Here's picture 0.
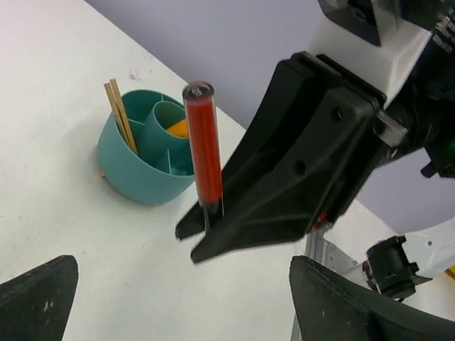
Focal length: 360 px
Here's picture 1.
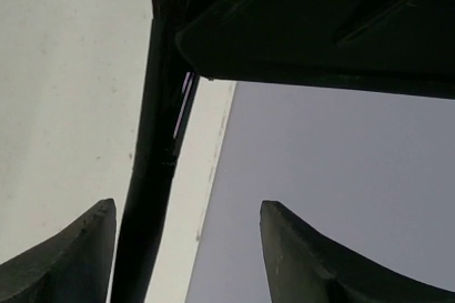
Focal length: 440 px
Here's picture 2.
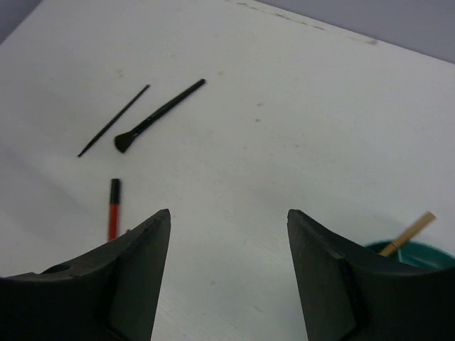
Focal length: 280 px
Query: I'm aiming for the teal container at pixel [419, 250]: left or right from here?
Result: Right
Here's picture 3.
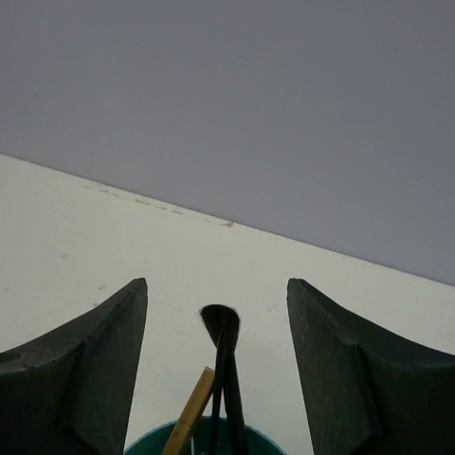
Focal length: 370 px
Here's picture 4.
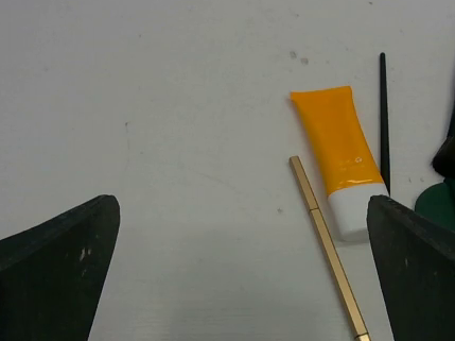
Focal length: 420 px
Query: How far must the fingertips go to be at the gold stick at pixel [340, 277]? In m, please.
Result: Roughly 0.101 m
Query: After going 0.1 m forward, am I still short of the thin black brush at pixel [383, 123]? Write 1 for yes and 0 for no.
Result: 1
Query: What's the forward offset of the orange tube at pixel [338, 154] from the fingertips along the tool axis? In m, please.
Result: Roughly 0.084 m
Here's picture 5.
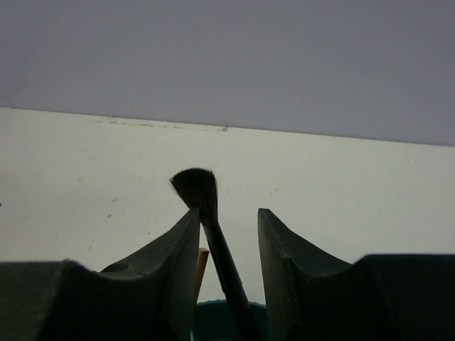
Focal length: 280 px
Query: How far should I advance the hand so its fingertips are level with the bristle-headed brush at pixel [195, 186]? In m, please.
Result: Roughly 0.017 m
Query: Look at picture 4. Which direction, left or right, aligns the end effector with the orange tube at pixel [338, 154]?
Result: Right
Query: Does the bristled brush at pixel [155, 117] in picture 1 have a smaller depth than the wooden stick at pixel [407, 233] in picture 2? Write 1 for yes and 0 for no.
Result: 1
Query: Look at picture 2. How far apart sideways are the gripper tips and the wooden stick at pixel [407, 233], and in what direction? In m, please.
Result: Right: 0.149 m
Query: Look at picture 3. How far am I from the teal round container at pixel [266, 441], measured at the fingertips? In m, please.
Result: Roughly 0.162 m
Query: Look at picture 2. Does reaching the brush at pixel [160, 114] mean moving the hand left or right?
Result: Left
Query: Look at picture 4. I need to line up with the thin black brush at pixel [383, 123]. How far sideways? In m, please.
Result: Right: 0.093 m
